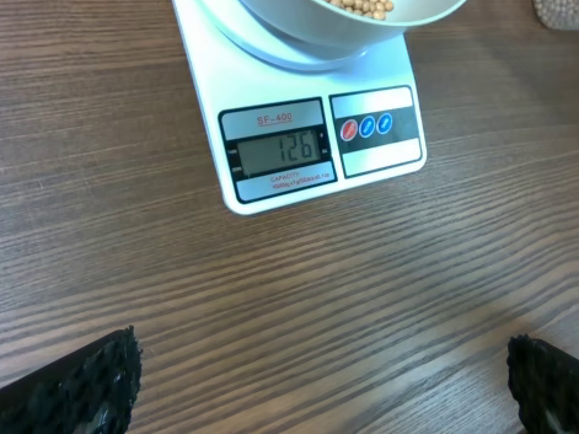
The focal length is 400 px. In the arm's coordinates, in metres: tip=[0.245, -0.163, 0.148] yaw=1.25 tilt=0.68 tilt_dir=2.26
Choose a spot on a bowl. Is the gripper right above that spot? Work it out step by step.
Bowl: pixel (293, 10)
Going straight down, the gripper lands at: (226, 294)
Offset right in the picture ≈ 0.011 m
Offset up in the picture ≈ 0.138 m
Picture right, in the arm's axes = (cos(yaw), sin(yaw)) = (cos(1.25), sin(1.25)) = (0.315, 0.949)
Picture up, in the arm's axes = (-sin(yaw), cos(yaw)) = (-0.949, 0.315)
Move = offset right × picture right + offset up × picture up = 0.011 × (0.315, 0.949) + 0.138 × (-0.949, 0.315) = (-0.127, 0.054) m
Goal = tip + move = (0.245, -0.163) + (-0.127, 0.054) = (0.118, -0.109) m
Distance to move = √((-0.127)² + 0.054²) = 0.138 m
Lined up (within 0.02 m)? 0.138 ≥ 0.02, so no
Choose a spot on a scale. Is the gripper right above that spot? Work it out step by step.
Scale: pixel (312, 110)
Going straight down, the gripper lands at: (226, 294)
Offset right in the picture ≈ 0.045 m
Offset up in the picture ≈ 0.116 m
Picture right, in the arm's axes = (cos(yaw), sin(yaw)) = (cos(1.25), sin(1.25)) = (0.315, 0.949)
Picture up, in the arm's axes = (-sin(yaw), cos(yaw)) = (-0.949, 0.315)
Move = offset right × picture right + offset up × picture up = 0.045 × (0.315, 0.949) + 0.116 × (-0.949, 0.315) = (-0.096, 0.079) m
Goal = tip + move = (0.245, -0.163) + (-0.096, 0.079) = (0.149, -0.084) m
Distance to move = √((-0.096)² + 0.079²) = 0.124 m
Lined up (within 0.02 m)? 0.124 ≥ 0.02, so no
